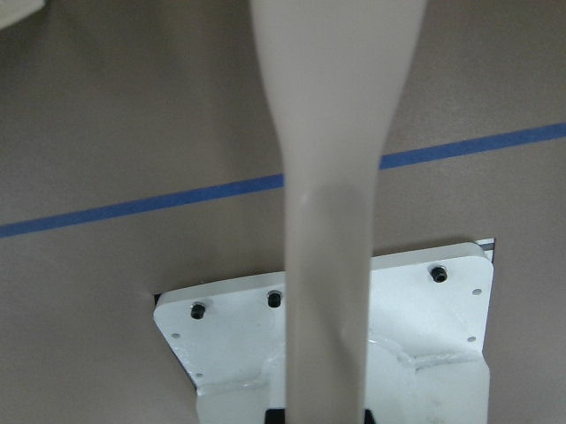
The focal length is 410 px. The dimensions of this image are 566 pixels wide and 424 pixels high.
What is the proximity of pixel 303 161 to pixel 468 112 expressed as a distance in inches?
7.25

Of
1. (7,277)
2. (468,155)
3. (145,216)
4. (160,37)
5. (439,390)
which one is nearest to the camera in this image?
(160,37)

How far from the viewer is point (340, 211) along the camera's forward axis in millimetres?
95

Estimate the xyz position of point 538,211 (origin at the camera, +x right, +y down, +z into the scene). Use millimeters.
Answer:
(175, 1, 281)

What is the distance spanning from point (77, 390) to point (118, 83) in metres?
0.33

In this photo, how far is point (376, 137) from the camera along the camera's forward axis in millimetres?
103

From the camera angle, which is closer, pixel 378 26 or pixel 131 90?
pixel 378 26

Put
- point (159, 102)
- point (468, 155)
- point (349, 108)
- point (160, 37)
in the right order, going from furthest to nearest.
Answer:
1. point (468, 155)
2. point (159, 102)
3. point (160, 37)
4. point (349, 108)

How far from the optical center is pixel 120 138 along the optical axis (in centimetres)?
24.4

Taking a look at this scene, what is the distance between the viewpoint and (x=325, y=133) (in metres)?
0.09

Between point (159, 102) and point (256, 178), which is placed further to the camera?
point (256, 178)

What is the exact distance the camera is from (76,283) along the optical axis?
31.6 centimetres

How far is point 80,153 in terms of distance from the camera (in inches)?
9.83

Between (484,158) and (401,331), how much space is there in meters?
0.16

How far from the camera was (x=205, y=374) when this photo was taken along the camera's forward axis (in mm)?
367

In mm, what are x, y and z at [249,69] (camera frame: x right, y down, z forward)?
(-19, -77, 221)

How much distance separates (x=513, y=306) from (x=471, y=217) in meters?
0.11

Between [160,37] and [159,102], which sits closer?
[160,37]

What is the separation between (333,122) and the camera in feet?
0.30

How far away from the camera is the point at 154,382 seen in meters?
0.40

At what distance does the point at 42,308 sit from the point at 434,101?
1.089 ft

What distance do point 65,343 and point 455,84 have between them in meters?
0.37

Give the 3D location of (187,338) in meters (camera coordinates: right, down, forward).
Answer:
(-0.080, 0.106, 0.337)
